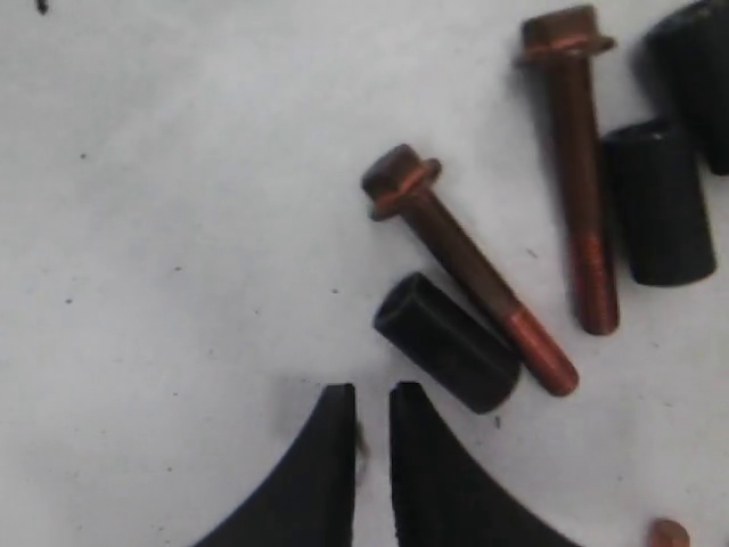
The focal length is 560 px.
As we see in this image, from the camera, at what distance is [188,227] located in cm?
14.0

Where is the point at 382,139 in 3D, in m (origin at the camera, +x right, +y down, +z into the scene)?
(0.001, -0.025, 0.131)

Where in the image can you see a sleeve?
[445,342]

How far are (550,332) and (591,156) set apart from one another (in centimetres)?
4.8

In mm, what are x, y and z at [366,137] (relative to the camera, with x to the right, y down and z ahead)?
(-3, -26, 131)

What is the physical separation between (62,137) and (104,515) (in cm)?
11.1

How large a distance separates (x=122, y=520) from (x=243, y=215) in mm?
103

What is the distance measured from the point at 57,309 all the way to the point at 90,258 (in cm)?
1.8

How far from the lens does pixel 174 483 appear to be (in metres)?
0.163

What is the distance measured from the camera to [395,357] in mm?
148

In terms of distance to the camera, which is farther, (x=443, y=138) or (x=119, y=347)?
(x=119, y=347)

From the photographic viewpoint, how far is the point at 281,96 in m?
0.129

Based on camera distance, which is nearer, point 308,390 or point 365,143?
point 365,143

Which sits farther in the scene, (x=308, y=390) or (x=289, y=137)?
(x=308, y=390)

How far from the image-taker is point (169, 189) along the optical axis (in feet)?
0.449

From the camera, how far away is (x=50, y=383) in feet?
0.510

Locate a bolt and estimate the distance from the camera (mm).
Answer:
(467,272), 130 mm

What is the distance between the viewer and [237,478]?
6.36 inches

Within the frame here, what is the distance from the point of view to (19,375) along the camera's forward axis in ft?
0.511
